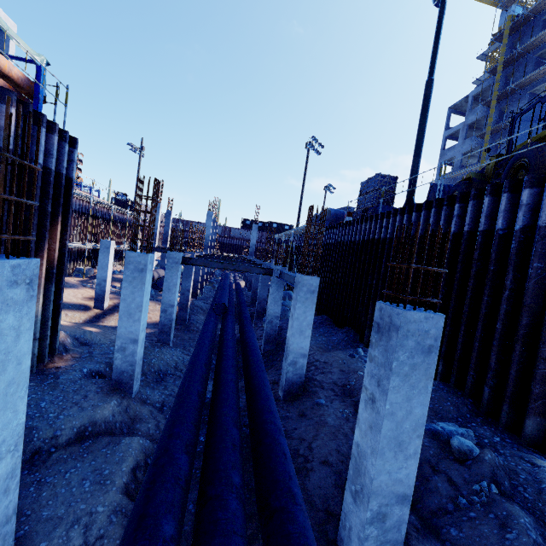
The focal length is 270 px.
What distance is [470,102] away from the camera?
38.8m

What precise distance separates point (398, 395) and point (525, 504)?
3263mm

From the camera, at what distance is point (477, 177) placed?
11.9m

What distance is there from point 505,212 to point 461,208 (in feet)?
4.83

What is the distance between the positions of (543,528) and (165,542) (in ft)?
16.9

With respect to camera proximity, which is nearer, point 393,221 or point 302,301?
point 302,301

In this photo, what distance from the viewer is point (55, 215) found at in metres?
8.02

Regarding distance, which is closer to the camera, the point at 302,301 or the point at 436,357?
the point at 436,357

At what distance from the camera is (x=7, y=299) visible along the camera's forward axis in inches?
113

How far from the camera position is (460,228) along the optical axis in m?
8.30

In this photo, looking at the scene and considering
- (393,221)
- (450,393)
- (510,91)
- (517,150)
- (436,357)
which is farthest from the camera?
(510,91)

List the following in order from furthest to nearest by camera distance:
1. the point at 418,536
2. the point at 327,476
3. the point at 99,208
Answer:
the point at 99,208
the point at 327,476
the point at 418,536

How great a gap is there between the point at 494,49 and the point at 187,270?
2649 inches

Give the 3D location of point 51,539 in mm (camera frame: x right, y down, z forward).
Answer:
(-3310, 3986, 4082)

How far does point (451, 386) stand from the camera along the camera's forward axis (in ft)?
25.2

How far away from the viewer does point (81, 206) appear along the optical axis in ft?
77.2

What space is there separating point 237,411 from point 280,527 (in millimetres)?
2561

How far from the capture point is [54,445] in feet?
18.6

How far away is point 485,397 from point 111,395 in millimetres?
9619

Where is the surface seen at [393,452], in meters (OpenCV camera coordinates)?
(1.56, 2.32, 3.53)

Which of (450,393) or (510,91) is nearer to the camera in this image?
(450,393)

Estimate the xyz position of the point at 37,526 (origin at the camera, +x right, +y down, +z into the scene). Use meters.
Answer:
(-3.64, 3.93, 4.23)

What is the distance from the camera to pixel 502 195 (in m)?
7.09
